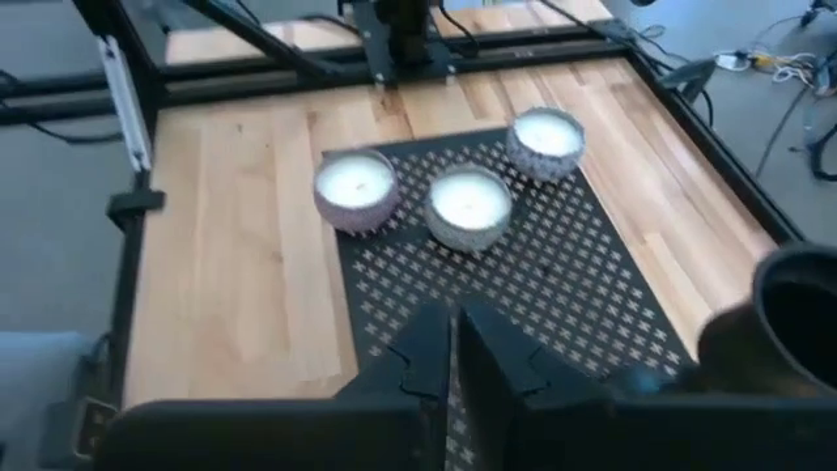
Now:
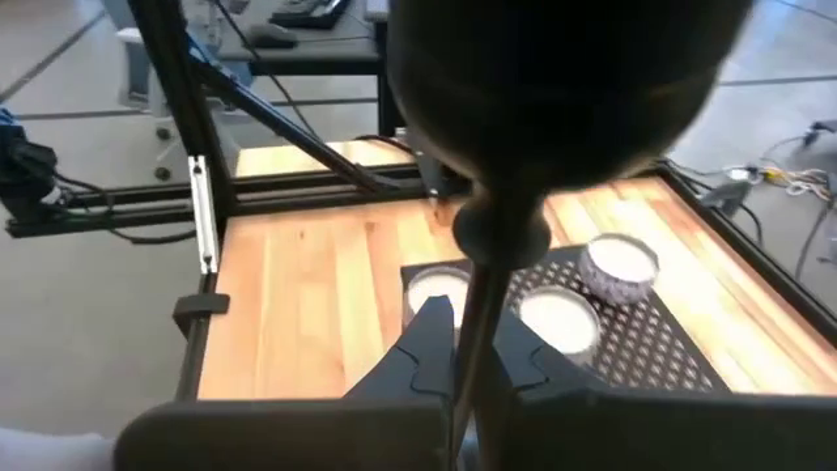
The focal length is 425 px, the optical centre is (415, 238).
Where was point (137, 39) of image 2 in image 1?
out of view
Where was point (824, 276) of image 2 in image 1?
[788, 166]
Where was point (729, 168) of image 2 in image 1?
[717, 53]
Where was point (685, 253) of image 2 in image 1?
[638, 138]
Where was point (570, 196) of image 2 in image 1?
[527, 81]
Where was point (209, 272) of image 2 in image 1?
[142, 169]
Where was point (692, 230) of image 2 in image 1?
[649, 115]
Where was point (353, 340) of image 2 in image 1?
[293, 232]
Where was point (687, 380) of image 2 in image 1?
[597, 255]
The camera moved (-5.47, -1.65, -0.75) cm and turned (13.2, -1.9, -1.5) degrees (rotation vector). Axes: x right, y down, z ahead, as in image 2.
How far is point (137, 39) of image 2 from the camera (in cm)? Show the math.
Same point in image 1: out of view, so can't triangulate
Depth ≈ 160.6 cm
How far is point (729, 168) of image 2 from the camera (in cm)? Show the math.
Same point in image 1: (717, 53)
Lens distortion: small
With the camera's turn undone = (717, 53) rotated by (-13.2, 1.9, 1.5) degrees = (721, 165)
Disparity in x = 721 − 729 = -8 px, too small to triangulate
Depth ≈ 233.5 cm
